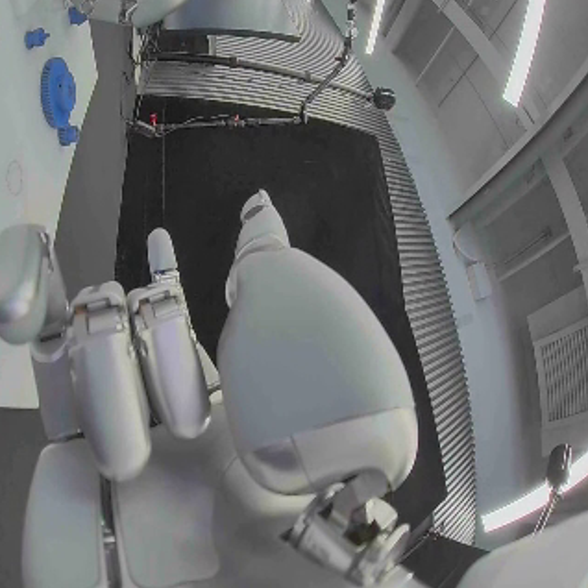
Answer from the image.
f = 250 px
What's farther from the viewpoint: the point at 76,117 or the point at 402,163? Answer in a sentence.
As for the point at 76,117 and the point at 402,163, the farther away is the point at 402,163.
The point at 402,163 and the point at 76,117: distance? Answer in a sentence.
The estimated distance from the point at 76,117 to the point at 402,163 is 1.943 meters.
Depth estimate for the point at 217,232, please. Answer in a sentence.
Along the camera's viewing axis, the point at 217,232 is 0.929 meters out.
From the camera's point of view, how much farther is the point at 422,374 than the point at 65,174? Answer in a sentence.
The depth gap between the point at 65,174 and the farther point at 422,374 is 1.148 meters.
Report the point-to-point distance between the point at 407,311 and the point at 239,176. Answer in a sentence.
distance from the point at 407,311 to the point at 239,176 is roughly 1.078 meters
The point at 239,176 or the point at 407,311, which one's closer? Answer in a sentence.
Of the point at 407,311 and the point at 239,176, the lower depth value goes to the point at 239,176.
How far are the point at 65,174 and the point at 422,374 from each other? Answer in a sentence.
Measured in 3D, the distance from the point at 65,174 to the point at 422,374 is 1.606 meters.
